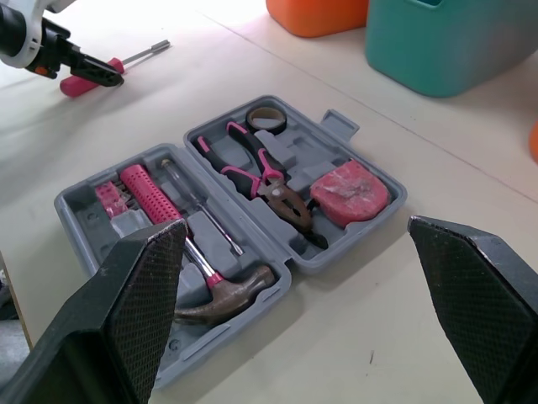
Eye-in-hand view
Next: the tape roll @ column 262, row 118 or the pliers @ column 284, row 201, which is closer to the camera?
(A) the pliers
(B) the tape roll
A
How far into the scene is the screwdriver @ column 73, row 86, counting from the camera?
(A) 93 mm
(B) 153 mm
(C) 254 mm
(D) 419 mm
D
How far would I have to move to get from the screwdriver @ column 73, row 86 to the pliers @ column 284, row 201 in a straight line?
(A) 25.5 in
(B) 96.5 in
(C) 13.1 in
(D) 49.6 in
C
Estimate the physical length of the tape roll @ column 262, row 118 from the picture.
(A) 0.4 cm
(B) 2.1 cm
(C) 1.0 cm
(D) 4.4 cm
D
